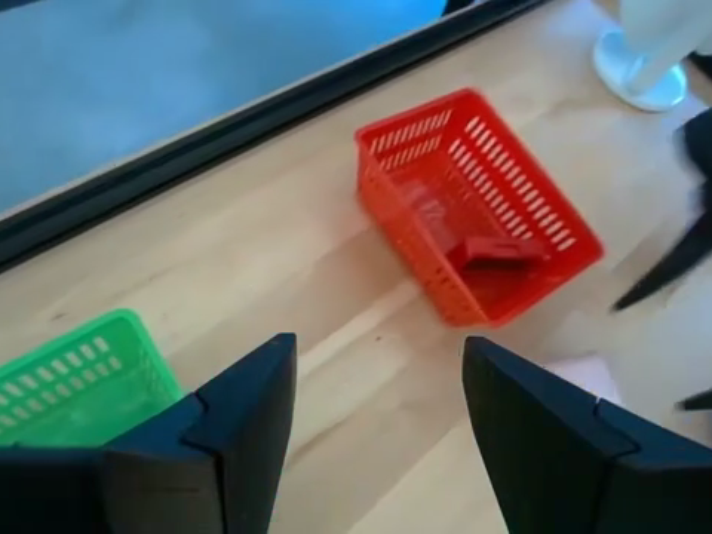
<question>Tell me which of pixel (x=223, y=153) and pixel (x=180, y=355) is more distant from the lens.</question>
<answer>pixel (x=223, y=153)</answer>
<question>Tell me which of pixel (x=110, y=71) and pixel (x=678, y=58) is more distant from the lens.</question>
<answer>pixel (x=110, y=71)</answer>
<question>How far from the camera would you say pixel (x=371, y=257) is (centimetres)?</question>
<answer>approx. 34.2 cm</answer>
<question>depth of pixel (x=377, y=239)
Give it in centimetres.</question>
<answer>approx. 35.0 cm</answer>
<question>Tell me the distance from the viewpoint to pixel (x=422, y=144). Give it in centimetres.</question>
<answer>approx. 37.2 cm</answer>
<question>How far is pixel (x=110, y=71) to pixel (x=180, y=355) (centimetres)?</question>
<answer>approx. 135.7 cm</answer>
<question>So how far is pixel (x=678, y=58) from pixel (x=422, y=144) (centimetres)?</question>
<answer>approx. 26.5 cm</answer>
